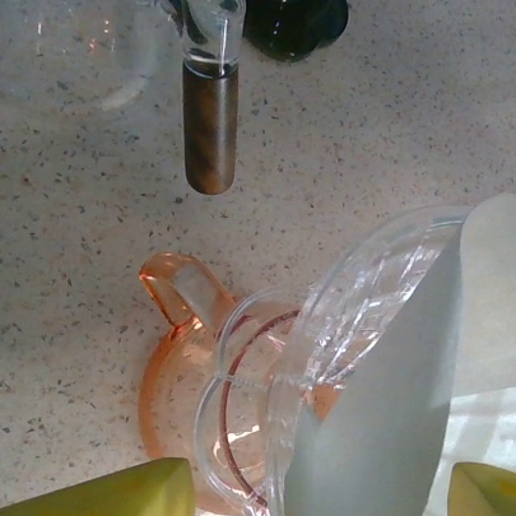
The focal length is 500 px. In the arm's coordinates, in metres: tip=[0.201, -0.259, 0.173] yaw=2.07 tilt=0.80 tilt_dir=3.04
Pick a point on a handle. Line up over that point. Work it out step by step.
Handle: at (180, 287)
Spot straight below the gripper: (320, 487)
Gap right in the image ≈ -0.005 m
Gap up in the image ≈ 0.054 m
Image right, in the arm's axes = (cos(yaw), sin(yaw)) = (cos(2.07), sin(2.07)) = (-0.479, 0.878)
Image up, in the arm's axes = (-sin(yaw), cos(yaw)) = (-0.878, -0.479)
Move = gap right × image right + gap up × image up = -0.005 × (-0.479, 0.878) + 0.054 × (-0.878, -0.479) = (-0.045, -0.030) m
Goal = tip + move = (0.201, -0.259) + (-0.045, -0.030) = (0.156, -0.289) m
Distance to move = √((-0.045)² + (-0.030)²) = 0.054 m
Lined up to begin with (within 0.02 m)? 0.054 ≥ 0.02, so no
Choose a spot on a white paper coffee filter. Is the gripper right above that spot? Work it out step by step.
White paper coffee filter: at (377, 435)
Spot straight below the gripper: (320, 487)
Gap right in the image ≈ 0.007 m
Gap up in the image ≈ 0.010 m
Image right, in the arm's axes = (cos(yaw), sin(yaw)) = (cos(2.07), sin(2.07)) = (-0.479, 0.878)
Image up, in the arm's axes = (-sin(yaw), cos(yaw)) = (-0.878, -0.479)
Move = gap right × image right + gap up × image up = 0.007 × (-0.479, 0.878) + 0.010 × (-0.878, -0.479) = (-0.012, 0.001) m
Goal = tip + move = (0.201, -0.259) + (-0.012, 0.001) = (0.189, -0.258) m
Distance to move = √((-0.012)² + 0.001²) = 0.012 m
Lined up (within 0.02 m)? 0.012 < 0.02, so yes
